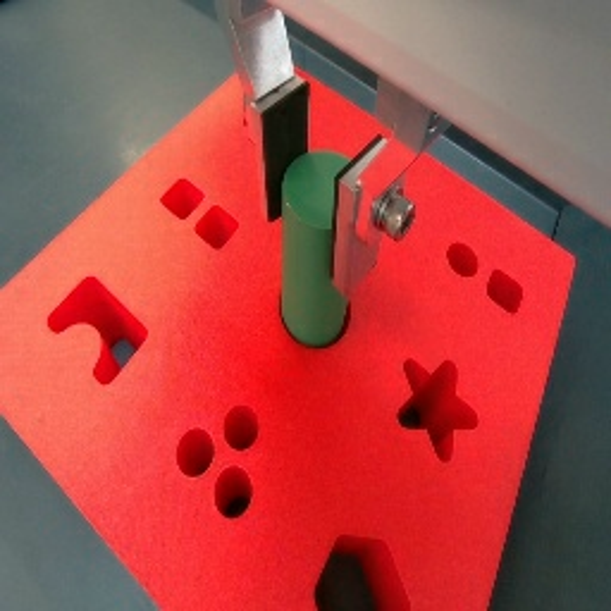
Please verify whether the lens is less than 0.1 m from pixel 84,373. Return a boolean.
false

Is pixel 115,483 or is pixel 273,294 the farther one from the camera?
pixel 273,294

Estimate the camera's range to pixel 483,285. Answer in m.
approx. 0.199 m

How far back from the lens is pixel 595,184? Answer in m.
approx. 0.057 m

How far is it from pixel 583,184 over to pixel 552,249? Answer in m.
approx. 0.190 m

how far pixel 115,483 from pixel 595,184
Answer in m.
approx. 0.162 m

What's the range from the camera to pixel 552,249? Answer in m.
approx. 0.217 m

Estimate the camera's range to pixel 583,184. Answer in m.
approx. 0.058 m

